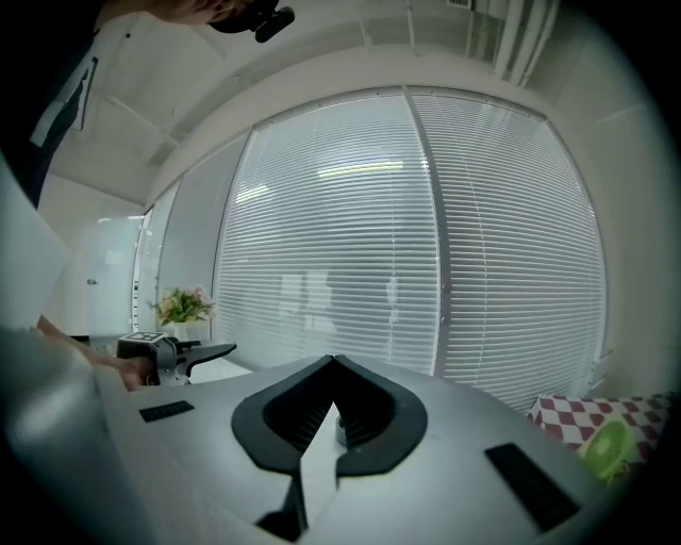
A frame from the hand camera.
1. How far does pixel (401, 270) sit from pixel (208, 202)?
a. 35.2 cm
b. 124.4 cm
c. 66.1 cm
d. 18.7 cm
b.
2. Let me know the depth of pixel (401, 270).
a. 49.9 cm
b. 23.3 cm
a.
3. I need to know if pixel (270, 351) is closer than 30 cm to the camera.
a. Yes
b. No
b.
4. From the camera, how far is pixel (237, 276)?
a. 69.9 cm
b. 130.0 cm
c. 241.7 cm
a.
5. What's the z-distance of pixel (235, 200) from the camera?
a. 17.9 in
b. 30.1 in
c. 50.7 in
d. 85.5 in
b.
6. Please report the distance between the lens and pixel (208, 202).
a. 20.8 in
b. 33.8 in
b.
